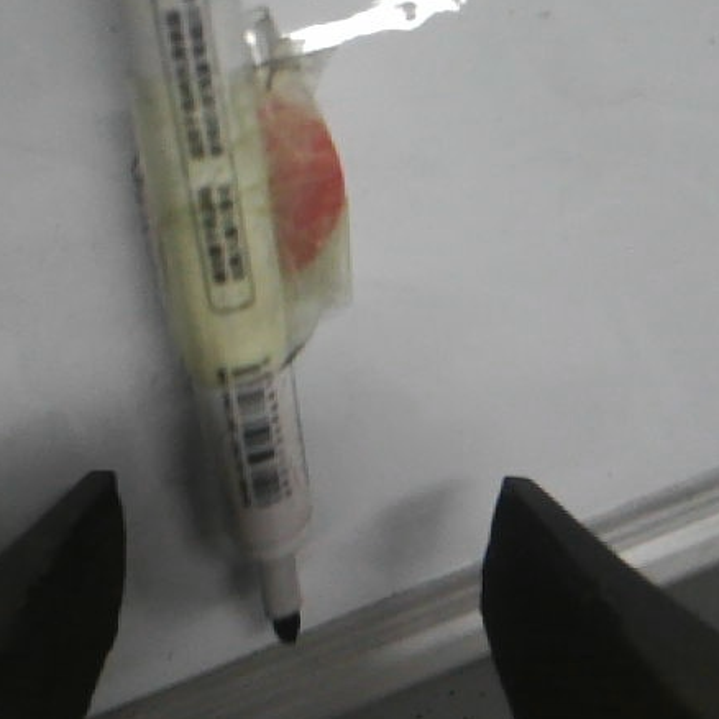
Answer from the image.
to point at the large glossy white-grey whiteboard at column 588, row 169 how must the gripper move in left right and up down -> right by 47mm; up by 45mm
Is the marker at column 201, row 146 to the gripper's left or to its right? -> left
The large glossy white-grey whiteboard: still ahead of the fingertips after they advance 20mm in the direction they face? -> yes
